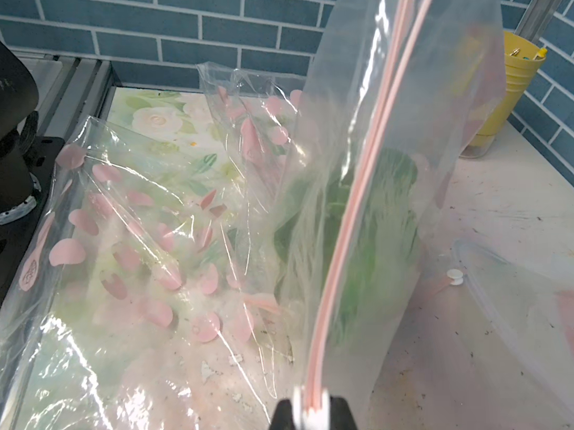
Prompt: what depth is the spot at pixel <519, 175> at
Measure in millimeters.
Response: 568 mm

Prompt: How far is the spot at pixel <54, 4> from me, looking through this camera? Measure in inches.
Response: 20.4 in

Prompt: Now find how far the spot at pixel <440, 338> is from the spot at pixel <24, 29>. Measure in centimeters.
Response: 67.3 cm

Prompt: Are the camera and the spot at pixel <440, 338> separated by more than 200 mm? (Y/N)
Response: Y

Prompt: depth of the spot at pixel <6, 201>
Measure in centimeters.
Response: 33.1 cm

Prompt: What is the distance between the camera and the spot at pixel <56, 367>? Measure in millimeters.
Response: 273 mm

